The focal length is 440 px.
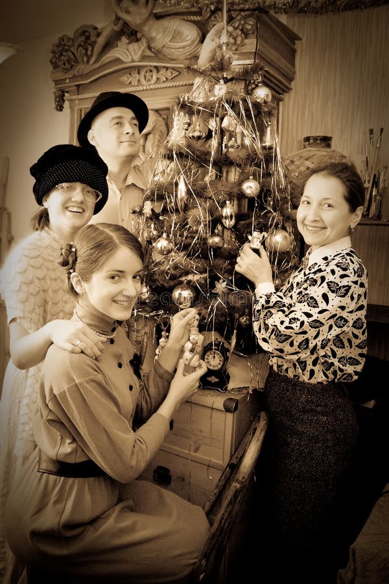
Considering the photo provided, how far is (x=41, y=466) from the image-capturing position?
3.44ft

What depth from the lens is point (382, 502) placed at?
1407mm

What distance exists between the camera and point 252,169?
1.30 metres

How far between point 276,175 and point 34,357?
2.79 ft

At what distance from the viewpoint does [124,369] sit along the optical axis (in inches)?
45.7

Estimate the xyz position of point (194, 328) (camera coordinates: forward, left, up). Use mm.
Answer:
(1281, -1, -106)

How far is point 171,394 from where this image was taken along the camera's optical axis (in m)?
1.21

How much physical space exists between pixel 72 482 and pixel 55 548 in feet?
0.49

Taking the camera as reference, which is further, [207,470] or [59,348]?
[207,470]

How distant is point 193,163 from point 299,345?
2.04 ft

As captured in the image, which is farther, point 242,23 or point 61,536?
point 242,23

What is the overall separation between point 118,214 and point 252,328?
21.4 inches

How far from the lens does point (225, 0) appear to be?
4.28 feet

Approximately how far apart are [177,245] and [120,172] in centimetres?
27

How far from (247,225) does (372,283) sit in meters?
0.46

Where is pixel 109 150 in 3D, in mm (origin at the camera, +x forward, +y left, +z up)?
(1266, 243, 407)

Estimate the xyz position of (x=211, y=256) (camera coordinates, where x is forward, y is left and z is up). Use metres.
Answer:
(1.33, -0.05, 0.11)

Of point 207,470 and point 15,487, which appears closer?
point 15,487

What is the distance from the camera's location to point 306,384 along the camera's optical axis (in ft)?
4.35

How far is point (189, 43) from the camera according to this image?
1456 mm

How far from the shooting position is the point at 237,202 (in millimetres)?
1334
